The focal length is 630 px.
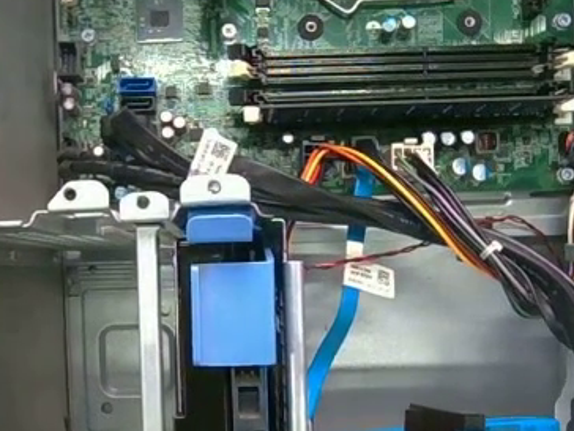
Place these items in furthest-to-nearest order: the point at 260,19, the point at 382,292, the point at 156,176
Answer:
1. the point at 260,19
2. the point at 382,292
3. the point at 156,176

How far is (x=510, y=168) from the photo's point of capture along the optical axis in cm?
31.2

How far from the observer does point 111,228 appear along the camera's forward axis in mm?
171

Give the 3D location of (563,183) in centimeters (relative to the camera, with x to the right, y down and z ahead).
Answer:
(13.1, -1.4, 31.2)

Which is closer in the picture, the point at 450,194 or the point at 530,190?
the point at 450,194

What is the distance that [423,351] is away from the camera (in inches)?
12.57

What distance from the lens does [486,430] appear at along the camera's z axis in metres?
0.118

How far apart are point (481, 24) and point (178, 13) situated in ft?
0.472

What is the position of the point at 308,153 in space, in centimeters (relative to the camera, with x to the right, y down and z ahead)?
(0.9, -2.7, 28.4)

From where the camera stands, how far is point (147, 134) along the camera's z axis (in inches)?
9.45

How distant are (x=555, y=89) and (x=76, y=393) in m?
0.267

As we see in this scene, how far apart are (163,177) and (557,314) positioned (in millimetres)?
155

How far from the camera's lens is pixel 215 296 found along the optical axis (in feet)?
0.510

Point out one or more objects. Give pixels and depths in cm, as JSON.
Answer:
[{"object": "disk", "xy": [229, 360], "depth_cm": 15.4}]

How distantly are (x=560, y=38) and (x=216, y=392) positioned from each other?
0.252 metres

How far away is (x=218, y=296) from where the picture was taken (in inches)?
6.12

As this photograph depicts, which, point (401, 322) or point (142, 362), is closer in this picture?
point (142, 362)

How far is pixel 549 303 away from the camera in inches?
9.48
